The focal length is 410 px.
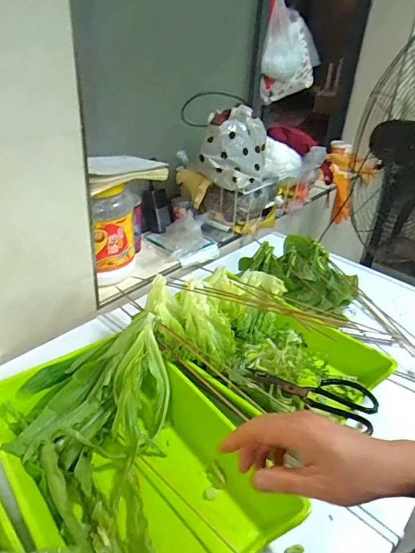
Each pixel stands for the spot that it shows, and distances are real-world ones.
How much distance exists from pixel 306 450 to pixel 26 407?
0.43m

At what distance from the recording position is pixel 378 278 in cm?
103.4

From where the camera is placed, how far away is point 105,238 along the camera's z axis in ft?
3.02

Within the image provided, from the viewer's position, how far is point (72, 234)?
2.601 feet

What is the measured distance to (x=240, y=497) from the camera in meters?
0.53

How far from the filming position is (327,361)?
736 mm

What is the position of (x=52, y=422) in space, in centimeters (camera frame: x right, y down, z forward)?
(-21.5, 20.2, 57.2)

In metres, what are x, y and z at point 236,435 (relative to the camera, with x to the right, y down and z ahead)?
(0.026, 0.143, 0.371)

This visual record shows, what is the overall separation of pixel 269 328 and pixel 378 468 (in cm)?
45.9

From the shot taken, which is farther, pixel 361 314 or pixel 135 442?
pixel 361 314

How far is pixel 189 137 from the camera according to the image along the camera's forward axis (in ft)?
4.08

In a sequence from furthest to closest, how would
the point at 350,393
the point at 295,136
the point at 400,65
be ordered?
1. the point at 295,136
2. the point at 400,65
3. the point at 350,393

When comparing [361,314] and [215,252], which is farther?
[215,252]

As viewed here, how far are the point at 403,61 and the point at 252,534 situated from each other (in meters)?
1.16

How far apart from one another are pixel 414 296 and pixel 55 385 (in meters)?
0.83

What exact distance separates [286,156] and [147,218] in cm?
49.4

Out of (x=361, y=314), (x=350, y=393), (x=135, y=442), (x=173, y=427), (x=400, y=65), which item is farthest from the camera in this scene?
(x=400, y=65)

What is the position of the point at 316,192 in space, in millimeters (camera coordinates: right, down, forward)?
(457, -352, 1710)

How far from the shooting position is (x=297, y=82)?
1406 millimetres

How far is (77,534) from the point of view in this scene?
46.7cm

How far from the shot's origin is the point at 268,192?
1229 mm

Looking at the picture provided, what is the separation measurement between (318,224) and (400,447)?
1579 millimetres

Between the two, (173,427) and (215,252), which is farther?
(215,252)
